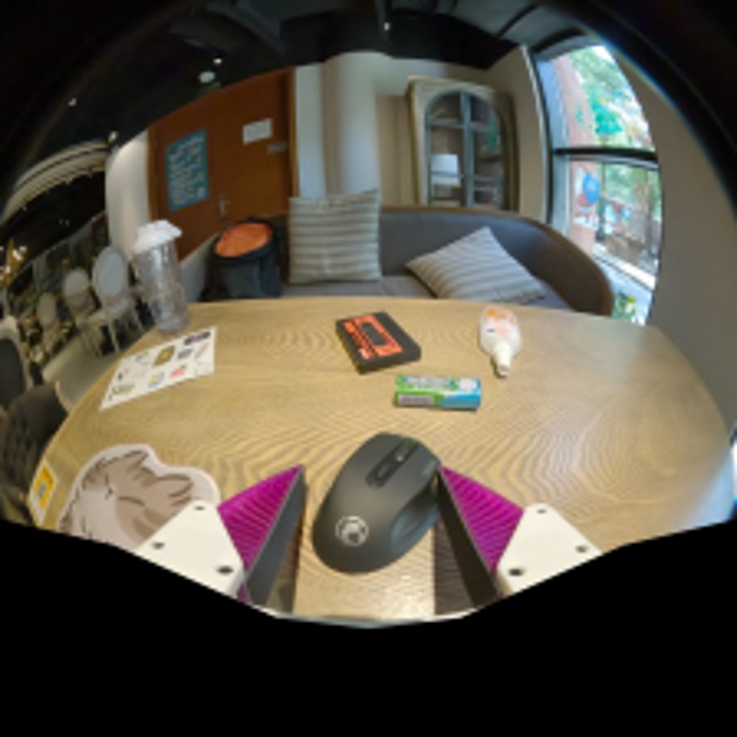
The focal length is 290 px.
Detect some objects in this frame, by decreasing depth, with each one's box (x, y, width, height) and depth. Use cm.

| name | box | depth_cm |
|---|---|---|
| striped pillow | [290, 191, 92, 92] | 119.7 |
| black backpack | [201, 217, 82, 86] | 108.6 |
| striped pillow | [405, 227, 141, 76] | 107.4 |
| gray sofa | [181, 207, 431, 109] | 97.8 |
| white sticker sheet | [102, 326, 115, 85] | 39.2 |
| clear plastic cup | [135, 220, 53, 116] | 38.1 |
| white glue bottle | [480, 306, 43, 72] | 35.0 |
| green gum pack | [395, 375, 85, 33] | 28.2 |

